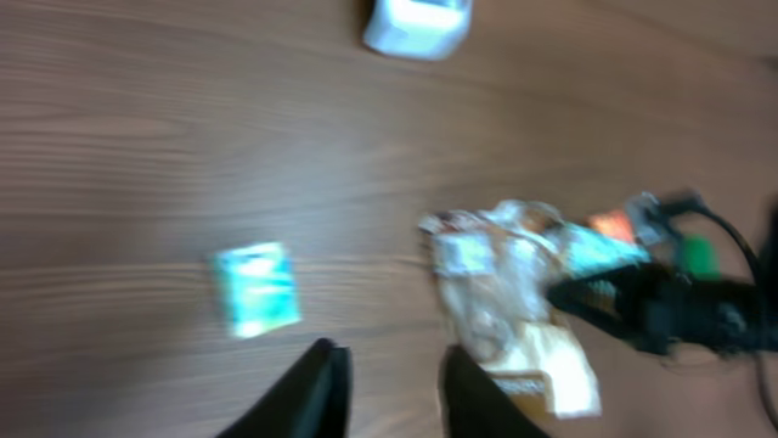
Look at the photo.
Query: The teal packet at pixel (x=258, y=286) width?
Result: Roughly 0.058 m.
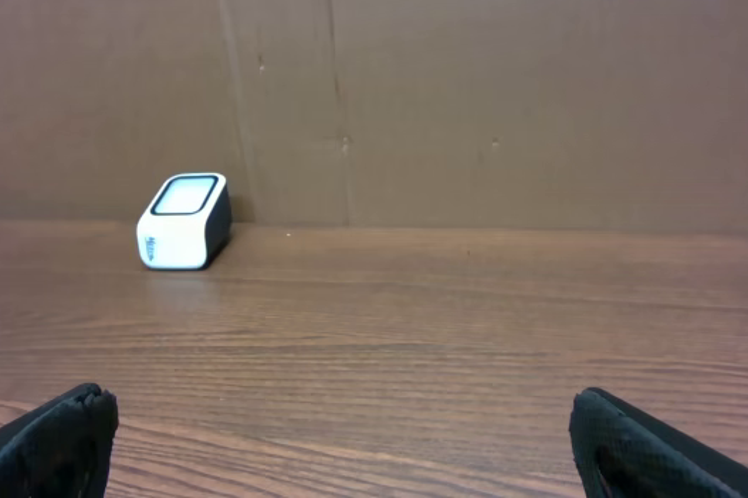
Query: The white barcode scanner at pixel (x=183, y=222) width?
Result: Roughly 0.111 m.
